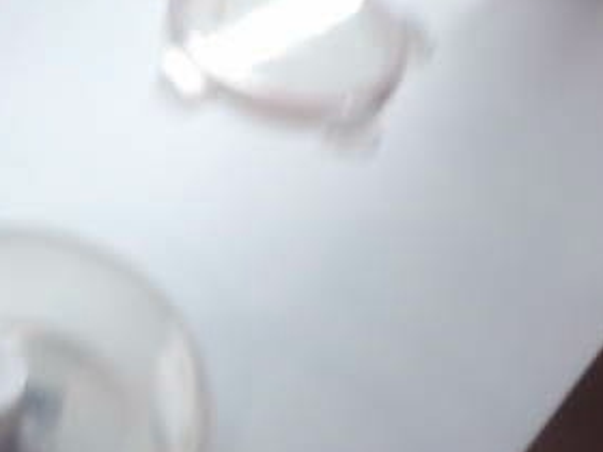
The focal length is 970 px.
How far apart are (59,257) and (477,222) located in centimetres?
24.5

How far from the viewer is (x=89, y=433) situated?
0.437 m

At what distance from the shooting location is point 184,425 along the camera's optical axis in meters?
0.455

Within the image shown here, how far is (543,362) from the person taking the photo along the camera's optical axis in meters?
0.541

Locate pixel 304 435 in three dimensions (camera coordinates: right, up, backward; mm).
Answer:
(1, -98, -472)

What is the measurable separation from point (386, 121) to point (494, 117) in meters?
0.077

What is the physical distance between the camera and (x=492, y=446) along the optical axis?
1.645ft

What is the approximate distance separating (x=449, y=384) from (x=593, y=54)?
312 mm

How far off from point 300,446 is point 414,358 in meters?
0.084

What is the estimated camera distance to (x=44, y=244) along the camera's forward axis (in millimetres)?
477

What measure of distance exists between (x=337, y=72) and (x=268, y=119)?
69 millimetres

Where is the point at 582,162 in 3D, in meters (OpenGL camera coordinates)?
(0.174, 0.041, -0.645)

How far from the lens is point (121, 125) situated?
0.544 meters

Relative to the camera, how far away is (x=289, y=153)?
57.2 cm

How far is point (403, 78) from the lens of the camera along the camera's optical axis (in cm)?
64.1

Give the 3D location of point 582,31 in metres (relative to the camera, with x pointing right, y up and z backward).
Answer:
(0.199, 0.141, -0.728)

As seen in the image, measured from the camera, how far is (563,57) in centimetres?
70.4
